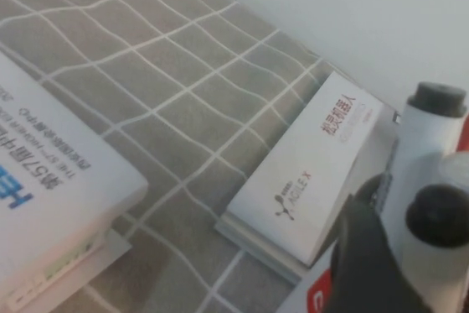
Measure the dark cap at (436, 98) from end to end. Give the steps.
Real span ≈ 1.3 cm
Endpoints: (415, 94), (463, 104)
Span in the image = √((463 − 415)² + (104 − 94)²) = 49 px
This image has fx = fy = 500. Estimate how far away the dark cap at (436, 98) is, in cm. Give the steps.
Distance = focal length × real span ÷ span in the image = 500 × 1.3 ÷ 49 = 13.3 cm
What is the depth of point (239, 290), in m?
0.246
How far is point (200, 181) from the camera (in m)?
0.290
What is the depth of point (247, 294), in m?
0.247
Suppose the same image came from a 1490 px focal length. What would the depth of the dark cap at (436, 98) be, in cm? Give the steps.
Distance = focal length × real span ÷ span in the image = 1490 × 1.3 ÷ 49 = 39.5 cm
